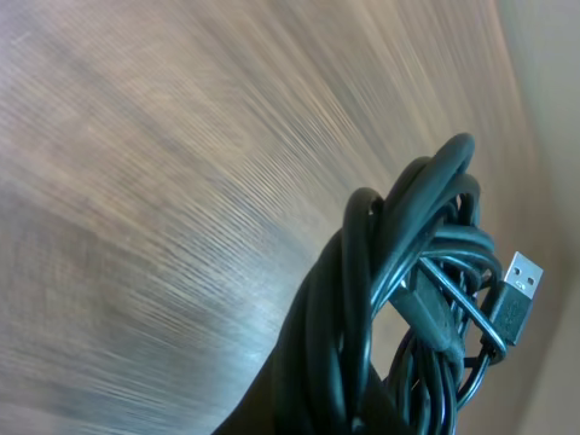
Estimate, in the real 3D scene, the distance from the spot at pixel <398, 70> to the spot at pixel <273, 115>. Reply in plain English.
Around 5.0 inches.
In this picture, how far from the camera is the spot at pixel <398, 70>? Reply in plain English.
The camera is 11.9 inches from the spot at pixel <398, 70>.
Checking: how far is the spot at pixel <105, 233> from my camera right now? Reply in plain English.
7.4 inches from the camera.
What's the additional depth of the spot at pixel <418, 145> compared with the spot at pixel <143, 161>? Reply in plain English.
by 5.5 inches
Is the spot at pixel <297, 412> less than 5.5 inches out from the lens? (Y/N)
Y
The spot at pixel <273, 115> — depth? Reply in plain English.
It's roughly 9.3 inches from the lens.
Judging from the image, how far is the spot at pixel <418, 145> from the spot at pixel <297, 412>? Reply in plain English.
About 12.1 inches, straight-line.
